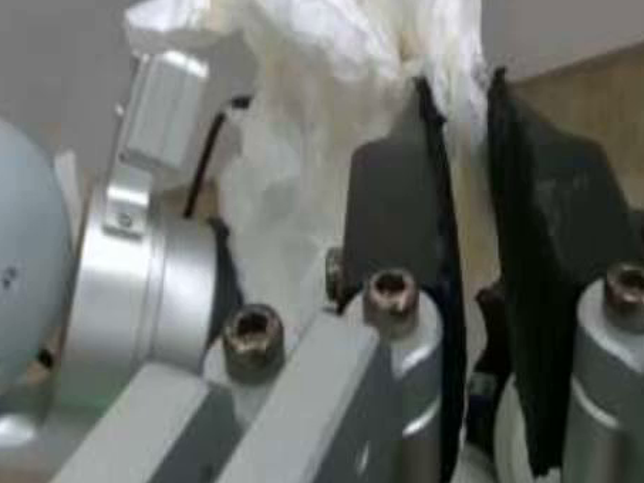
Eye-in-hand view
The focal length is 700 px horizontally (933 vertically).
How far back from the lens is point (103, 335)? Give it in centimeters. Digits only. 29.1
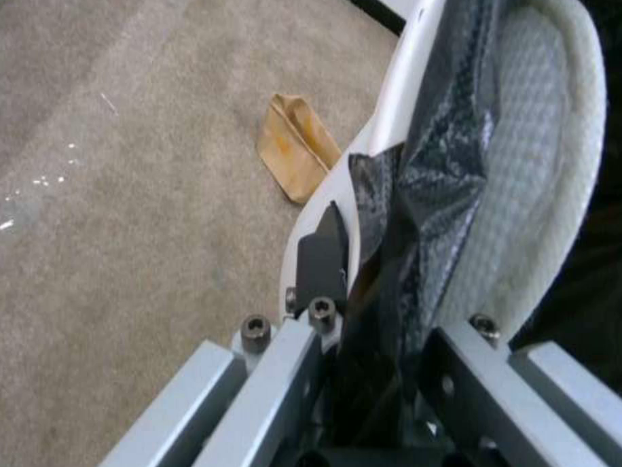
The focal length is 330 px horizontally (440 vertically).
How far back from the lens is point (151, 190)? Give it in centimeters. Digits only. 49.3
